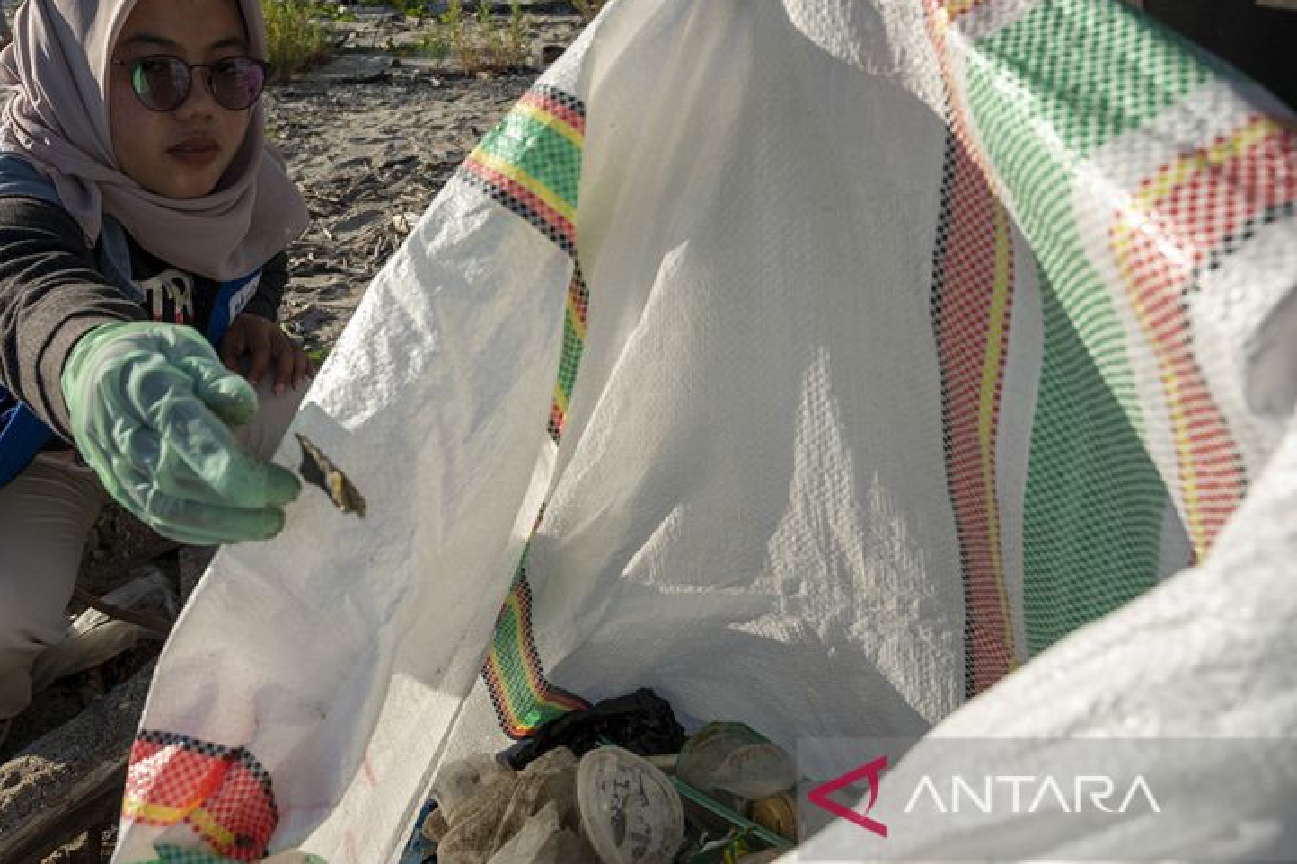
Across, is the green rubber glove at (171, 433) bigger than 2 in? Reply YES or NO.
YES
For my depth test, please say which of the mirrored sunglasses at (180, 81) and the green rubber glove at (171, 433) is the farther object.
mirrored sunglasses
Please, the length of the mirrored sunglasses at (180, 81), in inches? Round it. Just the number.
6
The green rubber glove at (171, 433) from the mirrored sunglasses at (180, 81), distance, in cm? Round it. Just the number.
80
